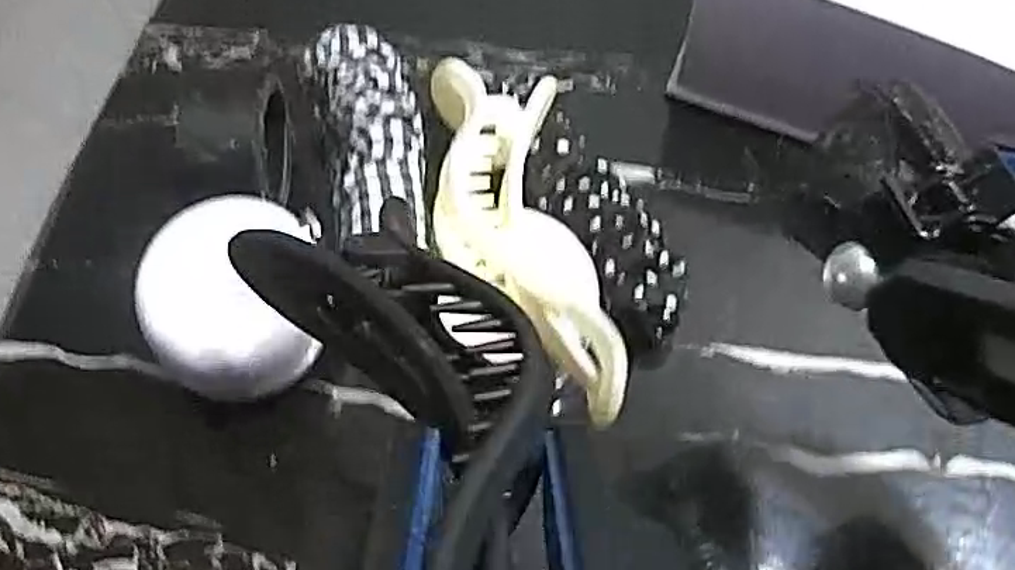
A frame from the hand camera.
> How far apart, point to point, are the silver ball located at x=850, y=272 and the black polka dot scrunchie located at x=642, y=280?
9.8 centimetres
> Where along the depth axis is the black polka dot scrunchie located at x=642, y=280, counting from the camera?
22.4 centimetres
